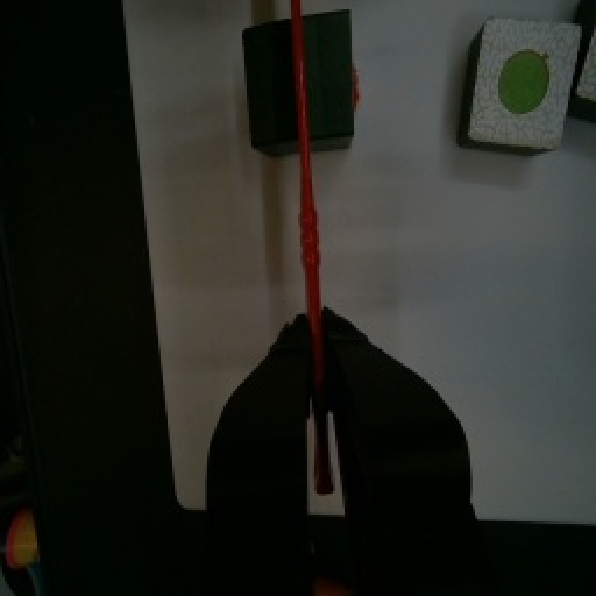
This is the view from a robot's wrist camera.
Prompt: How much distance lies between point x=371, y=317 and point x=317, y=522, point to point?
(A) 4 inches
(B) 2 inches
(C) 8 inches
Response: A

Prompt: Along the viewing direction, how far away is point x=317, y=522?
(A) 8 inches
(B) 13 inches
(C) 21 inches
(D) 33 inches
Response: A

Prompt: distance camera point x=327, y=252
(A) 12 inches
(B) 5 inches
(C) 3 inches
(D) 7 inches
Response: D

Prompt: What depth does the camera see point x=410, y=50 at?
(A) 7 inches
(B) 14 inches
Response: A

